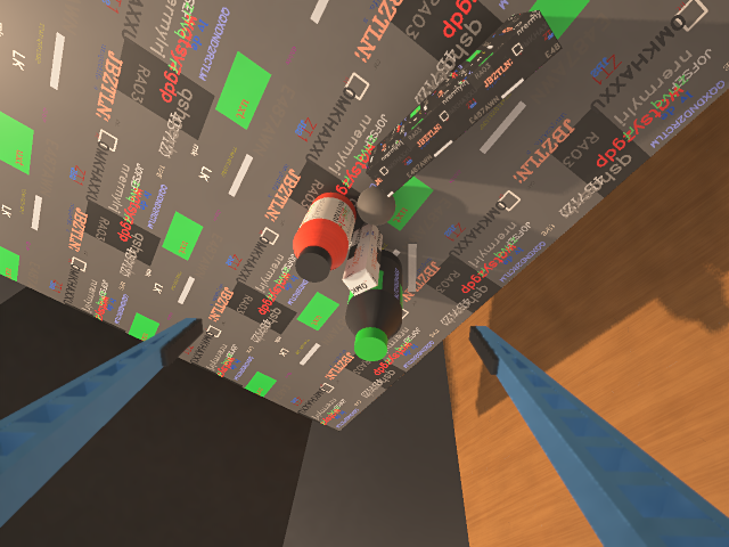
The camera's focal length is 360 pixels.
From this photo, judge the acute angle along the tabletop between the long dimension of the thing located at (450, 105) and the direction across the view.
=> 44 deg
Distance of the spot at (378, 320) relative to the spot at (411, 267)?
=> 11.5 centimetres
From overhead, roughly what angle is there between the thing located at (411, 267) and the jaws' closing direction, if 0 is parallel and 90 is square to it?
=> 85 deg
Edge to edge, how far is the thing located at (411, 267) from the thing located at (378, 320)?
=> 0.7 centimetres
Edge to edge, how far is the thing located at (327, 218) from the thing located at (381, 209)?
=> 0.7 centimetres
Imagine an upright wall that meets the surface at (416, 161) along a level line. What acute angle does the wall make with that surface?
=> 90 deg
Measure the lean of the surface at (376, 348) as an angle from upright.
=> 90 deg
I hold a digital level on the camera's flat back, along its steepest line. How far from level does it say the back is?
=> 34 deg
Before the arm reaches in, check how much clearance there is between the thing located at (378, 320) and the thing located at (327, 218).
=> 3.3 centimetres
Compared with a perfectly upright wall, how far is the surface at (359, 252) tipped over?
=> 0 deg
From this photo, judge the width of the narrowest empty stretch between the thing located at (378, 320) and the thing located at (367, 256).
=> 0.9 centimetres
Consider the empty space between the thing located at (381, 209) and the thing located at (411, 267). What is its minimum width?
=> 4.5 centimetres
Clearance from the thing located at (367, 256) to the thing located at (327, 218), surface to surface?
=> 0.5 centimetres
